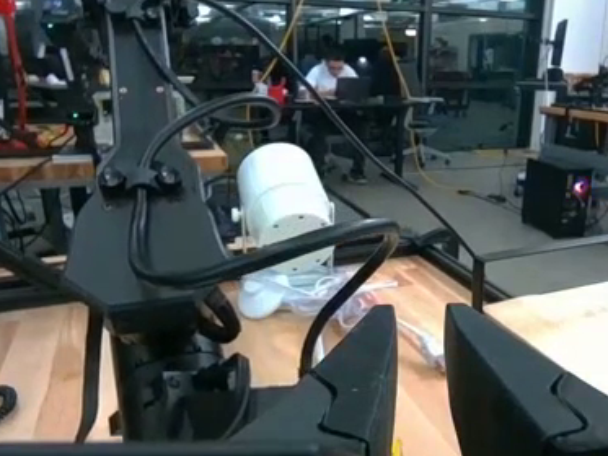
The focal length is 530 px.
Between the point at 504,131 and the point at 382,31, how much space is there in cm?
154.9

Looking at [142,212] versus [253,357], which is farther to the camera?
[253,357]

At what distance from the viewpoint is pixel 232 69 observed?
4.345 meters

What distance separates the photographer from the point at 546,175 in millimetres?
3352

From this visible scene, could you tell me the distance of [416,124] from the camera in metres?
4.771

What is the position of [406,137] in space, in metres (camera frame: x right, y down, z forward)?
(0.948, -0.828, 4.781)

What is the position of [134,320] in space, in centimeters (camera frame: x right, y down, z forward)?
(-6.9, 3.8, 23.0)

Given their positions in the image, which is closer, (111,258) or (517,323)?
(111,258)

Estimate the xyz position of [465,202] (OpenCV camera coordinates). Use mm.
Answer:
(1322, -208, 4194)

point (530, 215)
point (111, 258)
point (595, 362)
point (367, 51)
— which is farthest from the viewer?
point (367, 51)

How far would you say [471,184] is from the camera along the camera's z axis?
14.698 ft

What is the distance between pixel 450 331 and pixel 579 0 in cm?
474.8

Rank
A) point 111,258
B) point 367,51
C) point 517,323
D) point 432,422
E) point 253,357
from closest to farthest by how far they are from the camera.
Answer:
point 111,258 → point 517,323 → point 432,422 → point 253,357 → point 367,51

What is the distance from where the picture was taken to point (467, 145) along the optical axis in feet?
16.470

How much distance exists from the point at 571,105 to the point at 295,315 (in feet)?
11.858

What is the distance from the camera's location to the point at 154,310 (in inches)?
8.99

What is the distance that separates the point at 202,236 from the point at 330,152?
4499 mm

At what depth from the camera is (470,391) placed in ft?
0.276

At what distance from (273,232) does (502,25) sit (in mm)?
4977

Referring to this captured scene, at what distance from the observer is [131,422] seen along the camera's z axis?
0.272 meters

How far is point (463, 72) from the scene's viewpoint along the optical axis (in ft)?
15.978

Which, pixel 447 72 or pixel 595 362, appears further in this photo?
pixel 447 72

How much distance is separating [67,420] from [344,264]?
41.4cm
